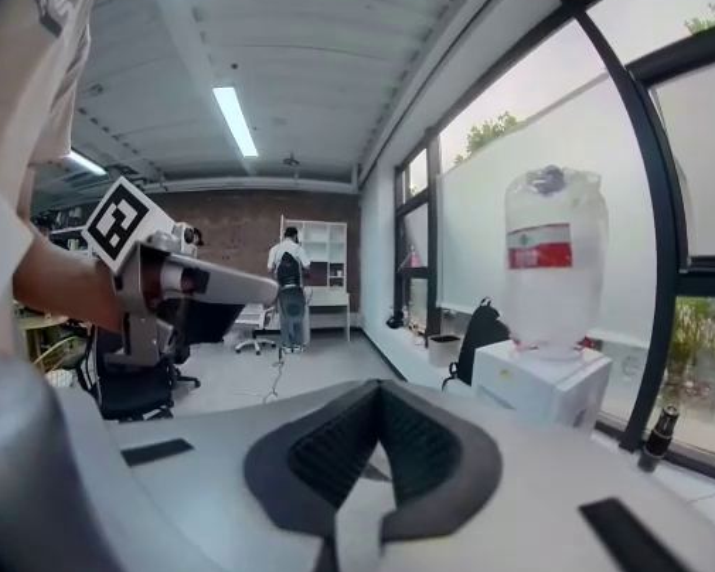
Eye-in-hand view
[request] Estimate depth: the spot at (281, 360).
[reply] 251 centimetres
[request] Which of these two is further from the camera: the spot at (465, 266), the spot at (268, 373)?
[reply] the spot at (268, 373)
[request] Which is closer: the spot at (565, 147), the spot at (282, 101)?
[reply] the spot at (565, 147)
